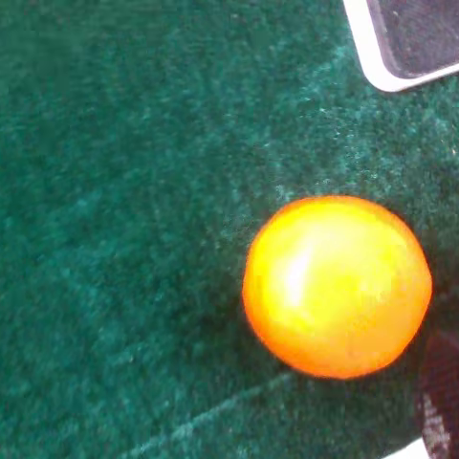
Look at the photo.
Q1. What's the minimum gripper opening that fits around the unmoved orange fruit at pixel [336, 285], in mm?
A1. I'd say 74 millimetres.

